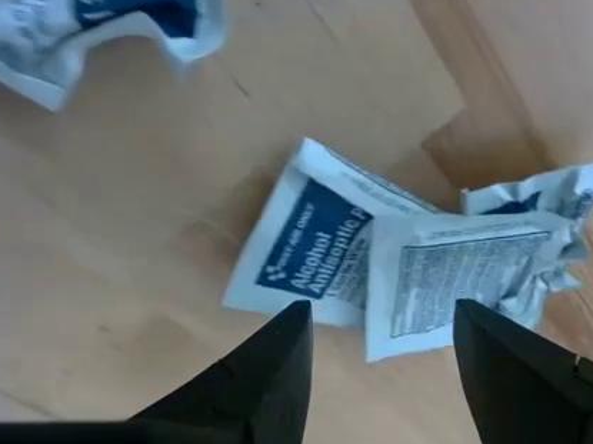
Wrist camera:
Question: lateral delta fingertips to the dark blue label located at column 326, row 222
I need it in centimeters.
Answer: Probably 1.6 centimetres left.

Question: How far forward until the jaws are level with the dark blue label located at column 326, row 222, in centimeters?
Answer: 0.7 centimetres forward.

Question: Is the white packet located at column 20, row 34 sitting left or right of the fingertips?
Answer: It's left for the white packet located at column 20, row 34.

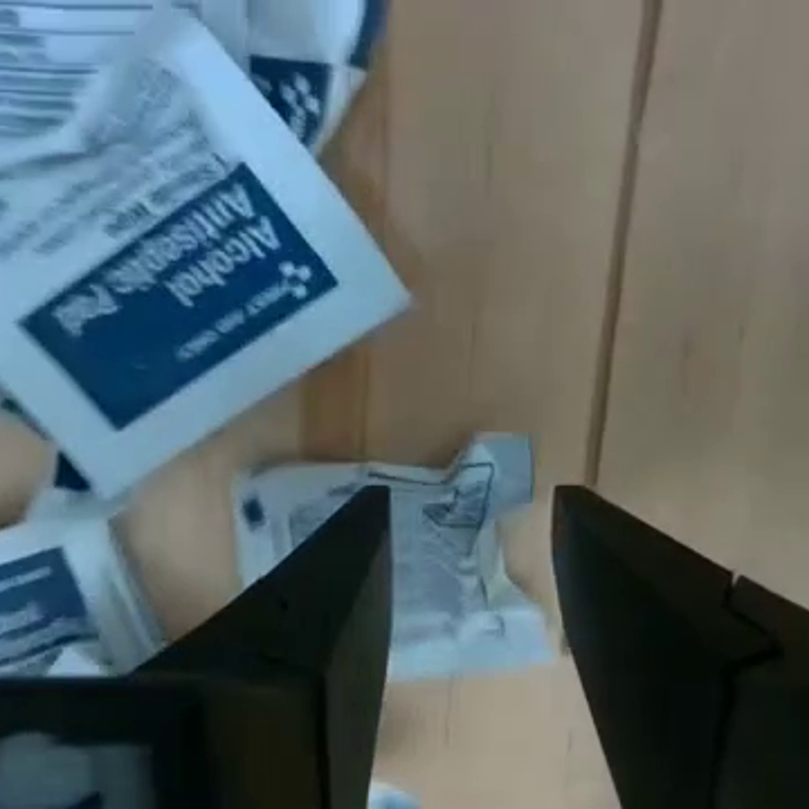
Question: lateral delta fingertips to the white packet located at column 470, row 628
I need it in centimeters.
Answer: Probably 0.2 centimetres left.

Question: How far forward until the jaws are level with the white packet located at column 470, row 628, in centimeters?
Answer: 0.7 centimetres forward.

Question: Is the blue-printed packet located at column 156, row 268 sitting left or right of the fingertips?
Answer: It's left for the blue-printed packet located at column 156, row 268.

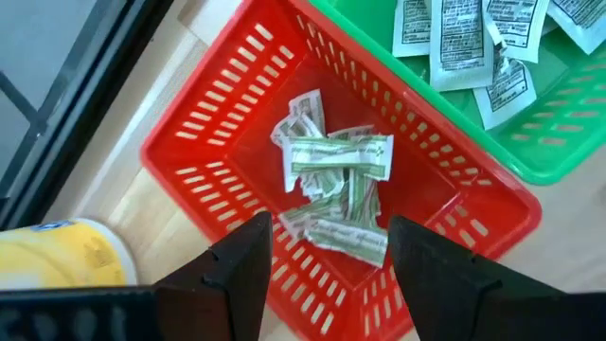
Question: lateral delta fingertips to the red basket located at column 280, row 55
I need it in centimeters.
Answer: Probably 2.5 centimetres left.

Question: How far forward until the jaws are level with the bandage packet located at column 504, row 98, in centimeters?
Answer: 5.7 centimetres forward.

Question: Is the bandage packet located at column 504, row 98 sitting left or right of the fingertips?
Answer: It's right for the bandage packet located at column 504, row 98.

